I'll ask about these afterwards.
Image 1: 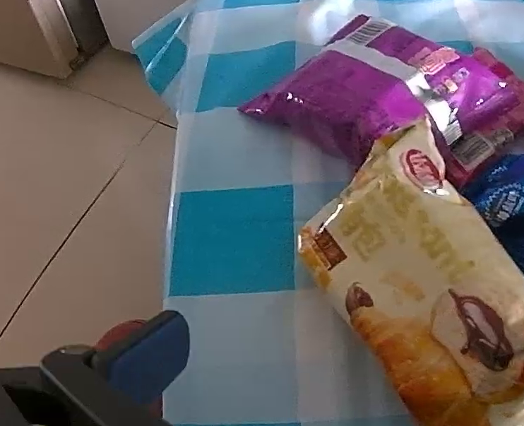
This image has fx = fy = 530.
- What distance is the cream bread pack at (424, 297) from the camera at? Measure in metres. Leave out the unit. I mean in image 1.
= 0.163
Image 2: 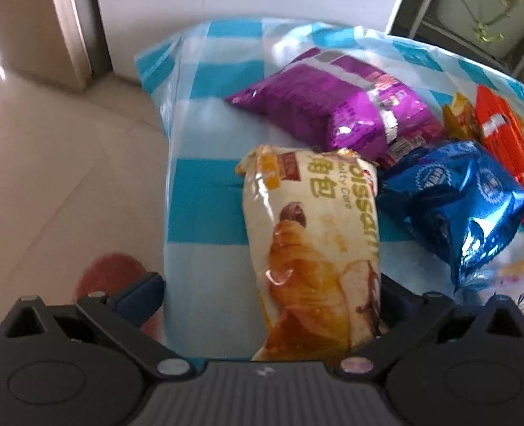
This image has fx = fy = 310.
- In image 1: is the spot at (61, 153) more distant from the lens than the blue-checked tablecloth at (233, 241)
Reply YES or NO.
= YES.
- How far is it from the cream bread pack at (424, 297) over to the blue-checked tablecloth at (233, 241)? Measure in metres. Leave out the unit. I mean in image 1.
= 0.102
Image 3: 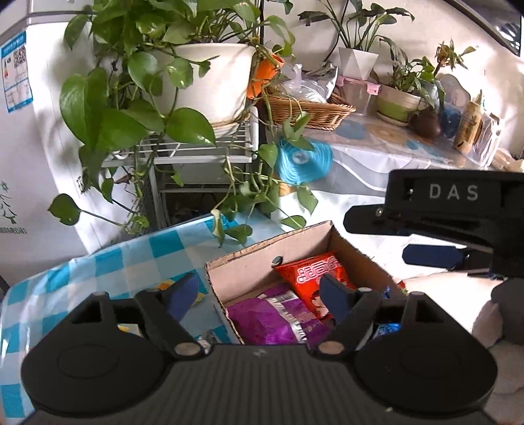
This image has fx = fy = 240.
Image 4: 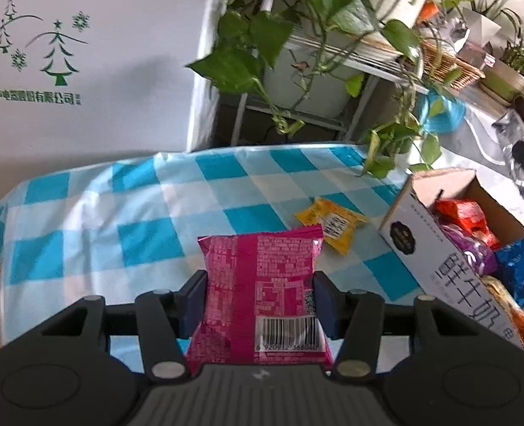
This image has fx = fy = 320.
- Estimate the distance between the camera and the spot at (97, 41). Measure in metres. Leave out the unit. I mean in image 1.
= 0.783
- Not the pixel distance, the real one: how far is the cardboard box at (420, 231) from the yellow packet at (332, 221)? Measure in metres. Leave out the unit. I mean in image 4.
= 0.097
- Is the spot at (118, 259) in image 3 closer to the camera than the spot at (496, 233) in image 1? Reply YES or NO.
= NO.
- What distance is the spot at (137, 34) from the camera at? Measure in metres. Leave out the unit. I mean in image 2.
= 0.484
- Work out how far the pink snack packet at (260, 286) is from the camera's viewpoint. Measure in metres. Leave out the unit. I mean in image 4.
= 0.148
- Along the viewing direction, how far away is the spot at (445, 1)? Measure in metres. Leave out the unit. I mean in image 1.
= 0.337
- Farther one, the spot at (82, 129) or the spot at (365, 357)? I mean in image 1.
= spot at (82, 129)
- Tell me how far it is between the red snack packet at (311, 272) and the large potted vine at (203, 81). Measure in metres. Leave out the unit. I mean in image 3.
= 0.288
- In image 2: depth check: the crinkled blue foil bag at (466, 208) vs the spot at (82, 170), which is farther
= spot at (82, 170)
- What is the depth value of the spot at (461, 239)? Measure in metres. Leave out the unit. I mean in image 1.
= 0.165
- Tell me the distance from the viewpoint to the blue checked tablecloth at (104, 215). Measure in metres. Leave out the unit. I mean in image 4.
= 0.293
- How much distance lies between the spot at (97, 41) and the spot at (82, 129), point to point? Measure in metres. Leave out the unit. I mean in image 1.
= 0.166
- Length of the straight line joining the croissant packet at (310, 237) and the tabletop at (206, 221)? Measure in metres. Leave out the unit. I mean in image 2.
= 0.070
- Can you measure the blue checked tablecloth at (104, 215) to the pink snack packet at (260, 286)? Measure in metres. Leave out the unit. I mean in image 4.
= 0.217
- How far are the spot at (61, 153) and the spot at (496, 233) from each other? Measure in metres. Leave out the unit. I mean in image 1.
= 0.640
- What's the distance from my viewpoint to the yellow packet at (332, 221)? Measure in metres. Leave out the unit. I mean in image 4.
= 0.337
